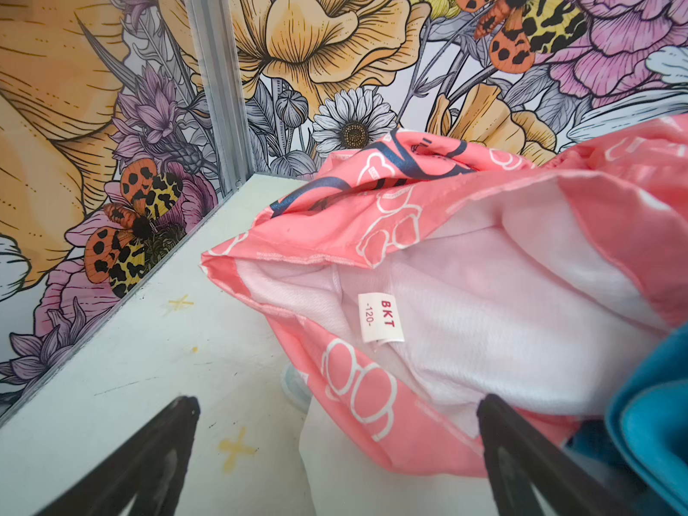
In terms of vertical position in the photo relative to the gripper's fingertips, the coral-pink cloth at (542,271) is further up.
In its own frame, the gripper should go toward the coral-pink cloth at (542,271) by 3.8 in right and 0.8 in up.
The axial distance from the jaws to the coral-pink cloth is 2.0 in.
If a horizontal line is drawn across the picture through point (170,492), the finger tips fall above it.
